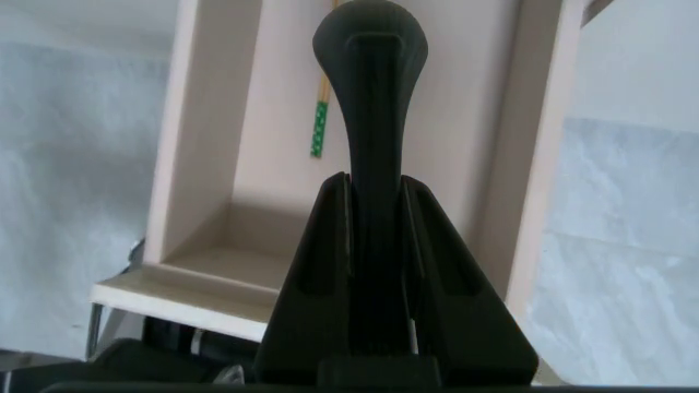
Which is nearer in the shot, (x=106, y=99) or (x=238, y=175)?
(x=238, y=175)

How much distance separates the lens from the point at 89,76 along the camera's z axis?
0.97m

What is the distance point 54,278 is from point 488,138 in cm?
119.7

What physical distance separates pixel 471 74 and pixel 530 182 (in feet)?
0.65

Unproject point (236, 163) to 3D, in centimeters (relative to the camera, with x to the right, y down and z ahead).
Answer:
(-15.1, -4.4, 48.7)

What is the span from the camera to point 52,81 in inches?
38.80

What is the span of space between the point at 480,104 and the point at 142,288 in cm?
43.9

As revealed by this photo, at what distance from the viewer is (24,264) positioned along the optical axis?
101.4 centimetres

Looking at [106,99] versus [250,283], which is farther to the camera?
[106,99]

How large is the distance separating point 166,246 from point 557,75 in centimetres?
41.5

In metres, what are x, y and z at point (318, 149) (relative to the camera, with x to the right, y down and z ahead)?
(-0.038, -0.061, 0.472)

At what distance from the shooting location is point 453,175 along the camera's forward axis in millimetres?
463

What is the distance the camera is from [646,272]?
0.79 m

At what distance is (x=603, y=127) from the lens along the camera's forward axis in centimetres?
78.4

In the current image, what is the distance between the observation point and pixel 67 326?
101.1 centimetres

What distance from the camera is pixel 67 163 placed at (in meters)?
0.99

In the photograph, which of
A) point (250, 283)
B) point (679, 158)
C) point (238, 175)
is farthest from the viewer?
point (679, 158)

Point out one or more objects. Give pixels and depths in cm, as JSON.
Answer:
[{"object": "chopsticks", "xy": [318, 115], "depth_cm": 46.8}]
